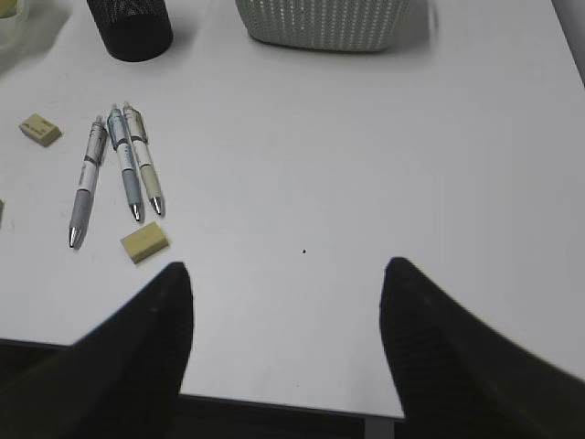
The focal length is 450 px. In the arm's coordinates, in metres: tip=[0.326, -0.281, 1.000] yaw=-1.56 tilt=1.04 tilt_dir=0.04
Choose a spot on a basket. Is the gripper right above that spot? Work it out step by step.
Basket: pixel (320, 22)
Where the gripper would land: (306, 427)
Offset right in the picture: about 0.030 m
Offset up in the picture: about 0.357 m
Picture right, in the arm's axes = (cos(yaw), sin(yaw)) = (cos(-1.56), sin(-1.56)) = (0.011, -1.000)
Picture up, in the arm's axes = (-sin(yaw), cos(yaw)) = (1.000, 0.011)
Move = offset right * picture right + offset up * picture up = 0.030 * (0.011, -1.000) + 0.357 * (1.000, 0.011) = (0.357, -0.026) m
Goal = tip + move = (0.326, -0.281) + (0.357, -0.026) = (0.683, -0.307) m
Distance to move = sqrt(0.357^2 + (-0.026)^2) = 0.358 m
Lined up (within 0.02 m)? 0.358 >= 0.02, so no
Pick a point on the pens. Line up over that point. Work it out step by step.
Pens: pixel (126, 168)
Where the gripper would land: (306, 427)
Offset right in the picture: about -0.147 m
Offset up in the picture: about 0.203 m
Picture right, in the arm's axes = (cos(yaw), sin(yaw)) = (cos(-1.56), sin(-1.56)) = (0.011, -1.000)
Picture up, in the arm's axes = (-sin(yaw), cos(yaw)) = (1.000, 0.011)
Move = offset right * picture right + offset up * picture up = -0.147 * (0.011, -1.000) + 0.203 * (1.000, 0.011) = (0.201, 0.149) m
Goal = tip + move = (0.326, -0.281) + (0.201, 0.149) = (0.527, -0.132) m
Distance to move = sqrt(0.201^2 + 0.149^2) = 0.250 m
Already lined up (within 0.02 m)? 0.250 >= 0.02, so no
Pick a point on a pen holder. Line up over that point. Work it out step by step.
Pen holder: pixel (132, 27)
Where the gripper would land: (306, 427)
Offset right in the picture: about -0.156 m
Offset up in the picture: about 0.355 m
Picture right, in the arm's axes = (cos(yaw), sin(yaw)) = (cos(-1.56), sin(-1.56)) = (0.011, -1.000)
Picture up, in the arm's axes = (-sin(yaw), cos(yaw)) = (1.000, 0.011)
Move = offset right * picture right + offset up * picture up = -0.156 * (0.011, -1.000) + 0.355 * (1.000, 0.011) = (0.353, 0.160) m
Goal = tip + move = (0.326, -0.281) + (0.353, 0.160) = (0.679, -0.121) m
Distance to move = sqrt(0.353^2 + 0.160^2) = 0.388 m
Already lined up (within 0.02 m)? 0.388 >= 0.02, so no
